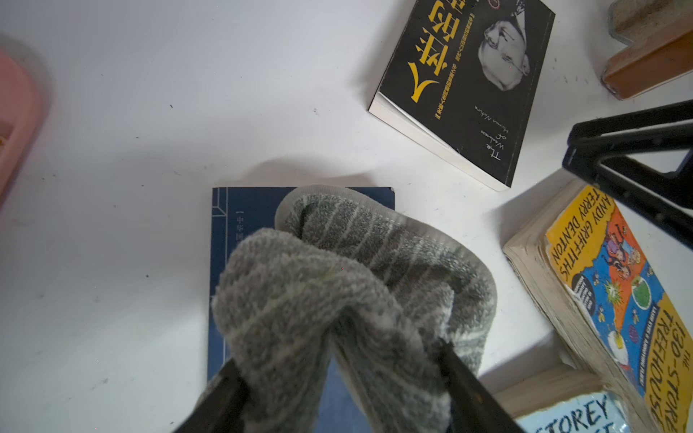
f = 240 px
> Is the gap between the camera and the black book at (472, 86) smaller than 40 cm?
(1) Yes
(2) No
(1) Yes
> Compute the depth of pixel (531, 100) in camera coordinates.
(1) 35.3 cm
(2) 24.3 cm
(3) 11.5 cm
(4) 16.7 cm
(2) 24.3 cm
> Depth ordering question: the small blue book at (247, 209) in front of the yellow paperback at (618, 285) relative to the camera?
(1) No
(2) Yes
(2) Yes
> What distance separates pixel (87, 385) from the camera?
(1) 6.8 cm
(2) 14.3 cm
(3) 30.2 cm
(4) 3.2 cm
(2) 14.3 cm
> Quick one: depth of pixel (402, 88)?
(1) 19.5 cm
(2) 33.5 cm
(1) 19.5 cm
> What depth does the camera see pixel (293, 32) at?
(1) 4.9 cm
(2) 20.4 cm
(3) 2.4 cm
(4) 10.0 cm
(2) 20.4 cm
